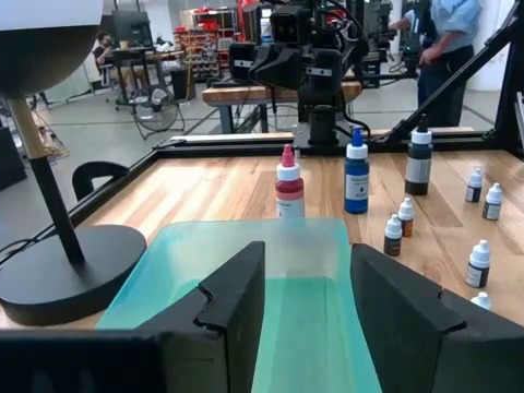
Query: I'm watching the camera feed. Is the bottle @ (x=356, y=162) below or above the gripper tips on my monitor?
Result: above
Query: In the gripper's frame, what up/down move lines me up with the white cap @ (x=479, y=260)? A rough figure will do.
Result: down by 11 centimeters
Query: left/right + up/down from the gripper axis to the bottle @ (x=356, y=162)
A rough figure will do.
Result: right by 9 centimeters, then down by 6 centimeters
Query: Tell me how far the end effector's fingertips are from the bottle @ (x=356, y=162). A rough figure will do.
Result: ~39 centimeters
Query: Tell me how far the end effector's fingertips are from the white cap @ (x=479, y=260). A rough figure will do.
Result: ~29 centimeters
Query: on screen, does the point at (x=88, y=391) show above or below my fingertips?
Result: below
